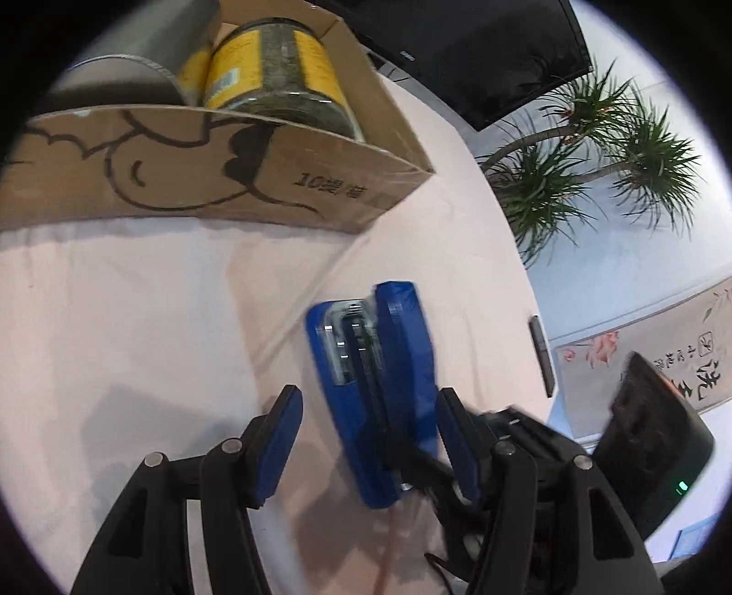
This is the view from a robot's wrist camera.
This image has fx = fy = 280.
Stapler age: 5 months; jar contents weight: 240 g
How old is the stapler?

The stapler is 5 months old.

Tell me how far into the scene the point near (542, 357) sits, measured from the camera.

I'd say 49.3 cm.

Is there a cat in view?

No, there is no cat in view.

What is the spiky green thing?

A plant.

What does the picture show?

A robot gripper reaches towards a blue stapler on a pale table, with an open cardboard box of containers, a dark screen and a plant nearby.

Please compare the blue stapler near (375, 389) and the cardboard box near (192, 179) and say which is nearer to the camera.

The cardboard box is nearer the lens.

